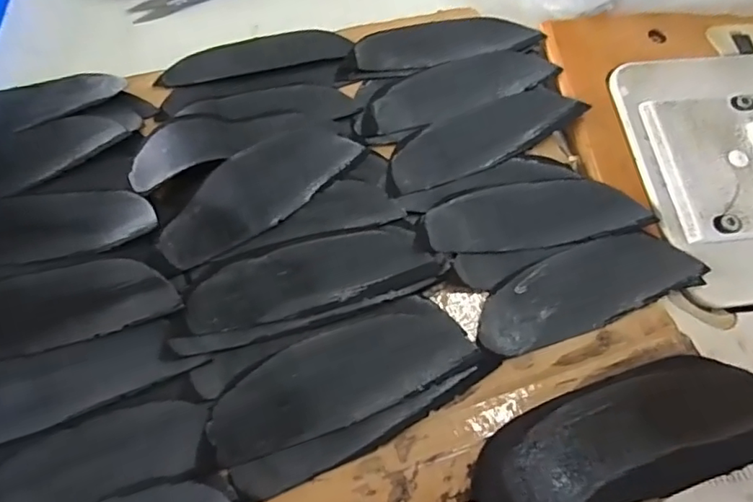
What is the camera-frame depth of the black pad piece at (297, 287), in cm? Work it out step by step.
Edges: (186, 323), (436, 257)
Actual size across the view ≈ 14.6 cm
Apparent size = √((436 − 186)² + (323 − 257)²) = 259 px
Focal length ≈ 560 px
Depth = focal length × actual size / apparent size = 560 × 14.6 / 259 = 31.6 cm
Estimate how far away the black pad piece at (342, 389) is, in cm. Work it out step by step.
Edges: (207, 437), (461, 329)
Actual size across the view ≈ 14.3 cm
Apparent size = √((461 − 207)² + (437 − 329)²) = 276 px
Depth = focal length × actual size / apparent size = 560 × 14.3 / 276 = 29.0 cm
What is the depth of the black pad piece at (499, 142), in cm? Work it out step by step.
Edges: (390, 183), (588, 104)
Actual size across the view ≈ 14.2 cm
Apparent size = √((588 − 390)² + (183 − 104)²) = 213 px
Depth = focal length × actual size / apparent size = 560 × 14.2 / 213 = 37.3 cm
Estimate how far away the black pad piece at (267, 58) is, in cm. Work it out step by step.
Edges: (158, 77), (352, 41)
Actual size across the view ≈ 14.6 cm
Apparent size = √((352 − 158)² + (77 − 41)²) = 197 px
Depth = focal length × actual size / apparent size = 560 × 14.6 / 197 = 41.5 cm
